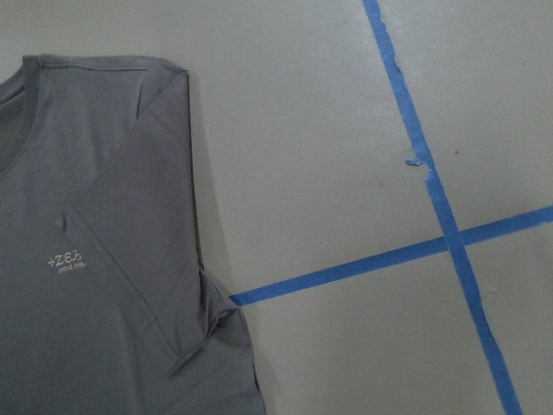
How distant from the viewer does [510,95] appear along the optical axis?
269 millimetres

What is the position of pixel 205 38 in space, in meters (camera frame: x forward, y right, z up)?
(0.345, -0.063, 0.145)

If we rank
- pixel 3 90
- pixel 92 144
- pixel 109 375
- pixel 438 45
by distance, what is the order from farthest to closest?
pixel 3 90 → pixel 92 144 → pixel 109 375 → pixel 438 45

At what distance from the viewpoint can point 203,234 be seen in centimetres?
32.2

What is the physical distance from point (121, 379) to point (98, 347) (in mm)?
33

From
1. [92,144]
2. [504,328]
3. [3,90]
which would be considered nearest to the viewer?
[504,328]

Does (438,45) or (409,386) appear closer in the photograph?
(409,386)

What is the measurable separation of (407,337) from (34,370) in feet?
1.028

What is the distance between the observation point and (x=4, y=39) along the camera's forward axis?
1.364 feet

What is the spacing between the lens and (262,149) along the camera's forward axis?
0.316 m

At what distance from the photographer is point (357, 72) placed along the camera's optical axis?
302 mm

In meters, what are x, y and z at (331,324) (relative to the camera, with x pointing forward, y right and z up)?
(0.283, 0.038, -0.084)

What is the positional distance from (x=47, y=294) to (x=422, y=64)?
0.364 metres

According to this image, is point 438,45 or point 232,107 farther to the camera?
point 232,107

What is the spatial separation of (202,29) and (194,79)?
4.5 centimetres

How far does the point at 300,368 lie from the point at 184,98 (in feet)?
0.776

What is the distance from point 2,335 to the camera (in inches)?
14.20

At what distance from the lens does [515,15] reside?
0.275 metres

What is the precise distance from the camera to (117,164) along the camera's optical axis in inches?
13.91

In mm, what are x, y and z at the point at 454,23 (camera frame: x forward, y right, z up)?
(286, 127, 131)

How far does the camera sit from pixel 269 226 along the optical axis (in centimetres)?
30.6

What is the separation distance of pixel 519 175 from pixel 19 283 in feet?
1.368

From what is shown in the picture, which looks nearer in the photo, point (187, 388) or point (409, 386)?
point (409, 386)
